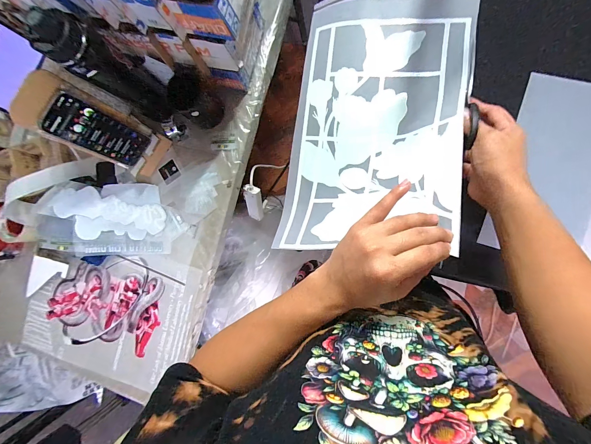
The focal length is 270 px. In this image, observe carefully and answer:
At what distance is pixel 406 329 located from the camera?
295 millimetres

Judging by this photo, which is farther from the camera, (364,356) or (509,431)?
(364,356)

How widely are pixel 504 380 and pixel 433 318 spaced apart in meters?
0.128

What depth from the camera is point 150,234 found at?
0.653m

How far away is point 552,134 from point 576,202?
103 millimetres

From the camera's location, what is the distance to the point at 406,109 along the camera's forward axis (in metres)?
0.409

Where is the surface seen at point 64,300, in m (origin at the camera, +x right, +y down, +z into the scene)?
(-0.606, 0.206, 0.703)

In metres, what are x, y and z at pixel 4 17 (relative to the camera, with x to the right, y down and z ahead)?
(-0.585, -0.410, 0.539)

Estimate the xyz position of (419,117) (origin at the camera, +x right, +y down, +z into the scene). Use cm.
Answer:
(18.1, -15.2, 39.2)

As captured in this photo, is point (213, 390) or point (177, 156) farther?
point (177, 156)

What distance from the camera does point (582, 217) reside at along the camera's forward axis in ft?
1.238

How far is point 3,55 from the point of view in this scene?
0.581m

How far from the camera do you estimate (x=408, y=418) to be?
19.5 centimetres

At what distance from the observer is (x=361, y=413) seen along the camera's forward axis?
19.4 centimetres

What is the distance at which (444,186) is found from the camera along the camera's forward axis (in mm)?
314

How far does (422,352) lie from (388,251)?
0.107 metres

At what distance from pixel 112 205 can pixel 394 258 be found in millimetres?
668

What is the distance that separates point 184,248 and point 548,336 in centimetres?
62.8

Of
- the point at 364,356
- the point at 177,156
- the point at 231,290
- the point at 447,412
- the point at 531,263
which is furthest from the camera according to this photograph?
the point at 231,290

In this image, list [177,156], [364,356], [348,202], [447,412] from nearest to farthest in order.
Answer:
[447,412], [364,356], [348,202], [177,156]

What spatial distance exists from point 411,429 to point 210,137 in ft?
1.966

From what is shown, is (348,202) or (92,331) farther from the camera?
(92,331)

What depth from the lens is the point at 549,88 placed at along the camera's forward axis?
0.369 metres
